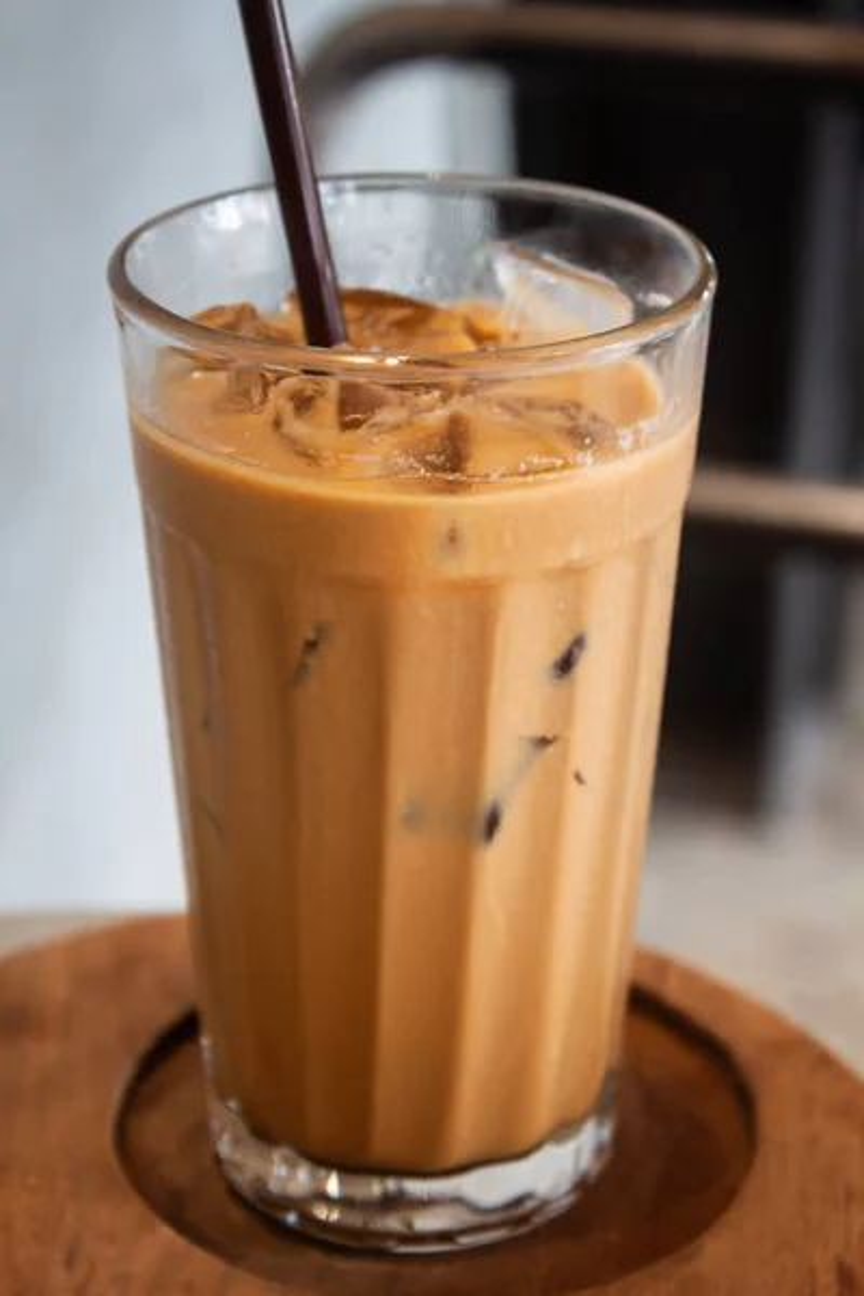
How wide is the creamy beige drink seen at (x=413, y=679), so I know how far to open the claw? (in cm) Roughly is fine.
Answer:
around 7 cm
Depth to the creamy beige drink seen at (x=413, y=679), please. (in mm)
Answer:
around 382 mm
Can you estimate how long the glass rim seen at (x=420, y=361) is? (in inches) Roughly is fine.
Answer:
around 3 in
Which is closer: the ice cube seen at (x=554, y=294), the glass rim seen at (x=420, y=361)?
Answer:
the glass rim
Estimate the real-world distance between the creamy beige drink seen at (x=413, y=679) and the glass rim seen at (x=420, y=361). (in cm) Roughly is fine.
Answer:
around 5 cm
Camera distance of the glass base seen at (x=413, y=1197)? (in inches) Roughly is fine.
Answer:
around 16 in
